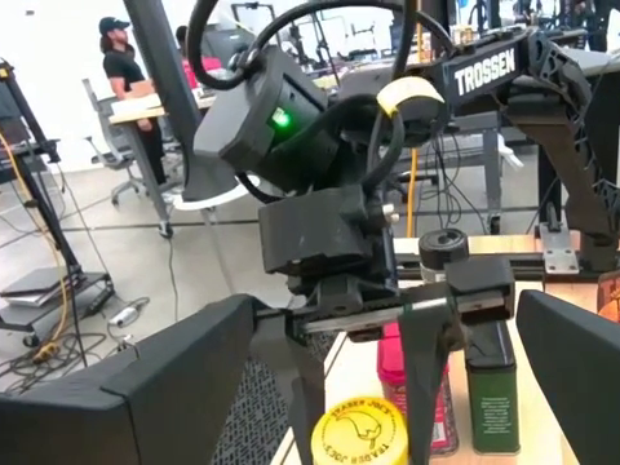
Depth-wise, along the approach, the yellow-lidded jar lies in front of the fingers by 63 mm.
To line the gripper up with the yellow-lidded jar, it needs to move 7 mm to the left.
